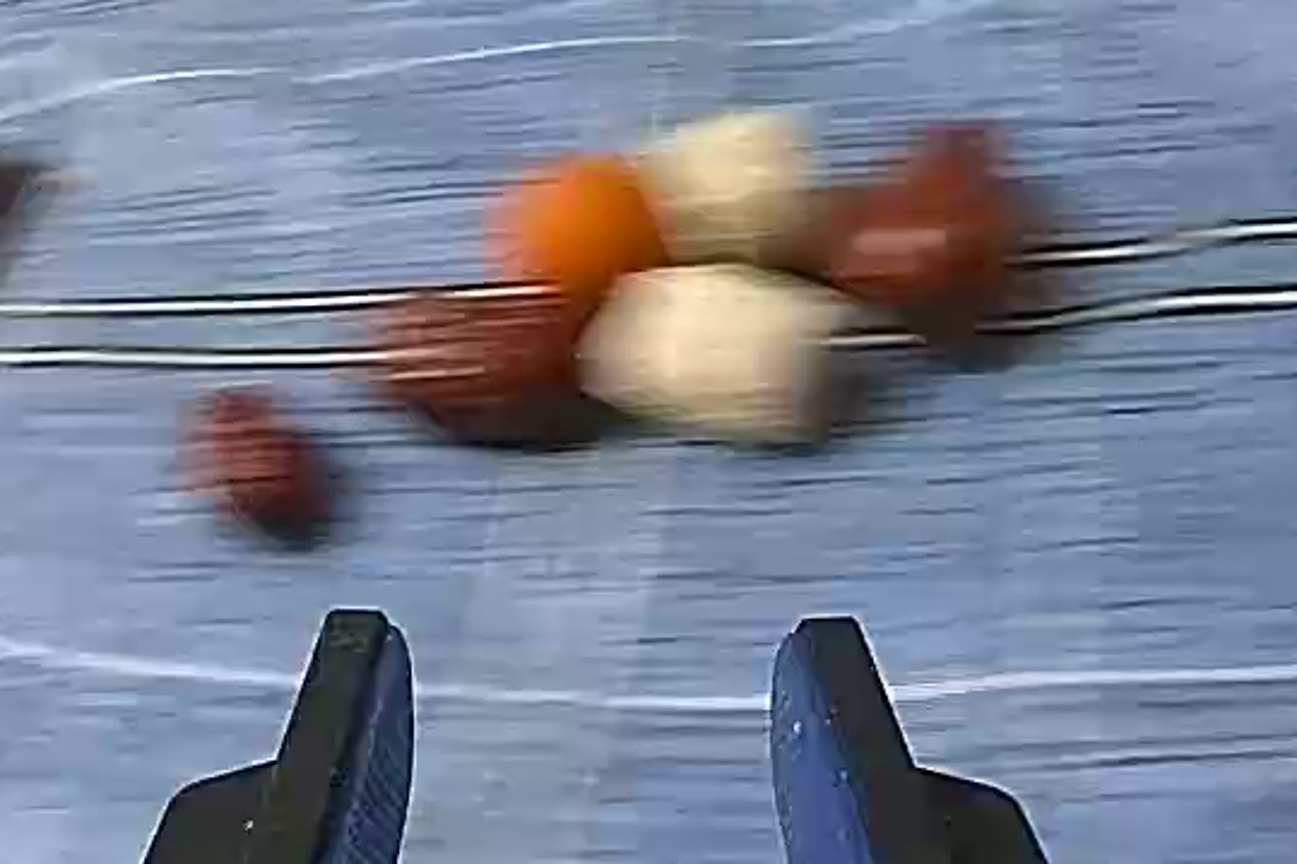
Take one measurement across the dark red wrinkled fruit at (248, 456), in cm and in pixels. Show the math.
Physical size ≈ 3.1 cm
Edges: (197, 408), (325, 529)
Apparent size = sqrt((325 - 197)^2 + (529 - 408)^2) = 176 px
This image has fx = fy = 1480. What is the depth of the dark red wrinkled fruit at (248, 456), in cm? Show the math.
Depth = focal length * physical size / apparent size = 1480 * 3.1 / 176 = 26.1 cm
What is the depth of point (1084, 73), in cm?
27.3
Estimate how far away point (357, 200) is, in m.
0.312
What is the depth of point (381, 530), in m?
0.245
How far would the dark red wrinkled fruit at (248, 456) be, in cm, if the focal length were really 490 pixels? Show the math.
Depth = focal length * physical size / apparent size = 490 * 3.1 / 176 = 8.6 cm
